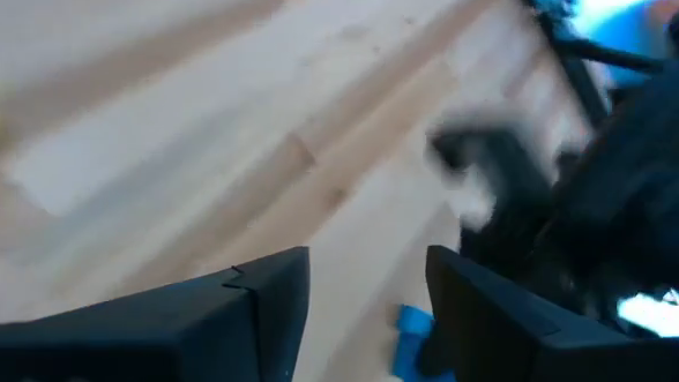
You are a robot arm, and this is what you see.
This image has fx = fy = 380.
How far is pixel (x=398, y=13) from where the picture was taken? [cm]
Relative to the camera, pixel (x=398, y=13) sits at a depth of 46cm.

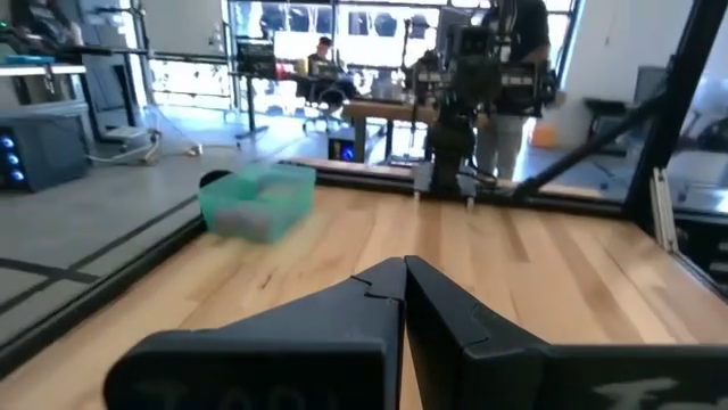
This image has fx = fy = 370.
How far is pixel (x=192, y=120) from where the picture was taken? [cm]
Relative to the camera, pixel (x=192, y=120) sits at a depth of 477cm.

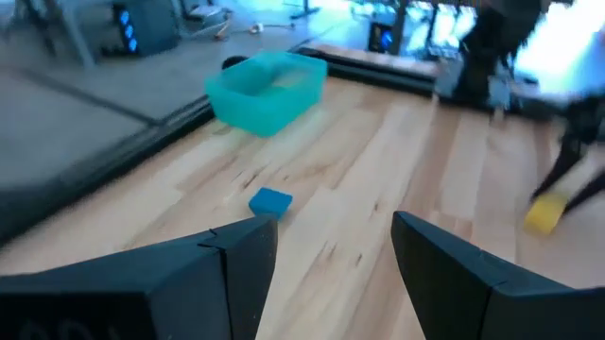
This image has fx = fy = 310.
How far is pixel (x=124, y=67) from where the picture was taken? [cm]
Relative to the camera, pixel (x=124, y=67) sits at a depth of 301cm.

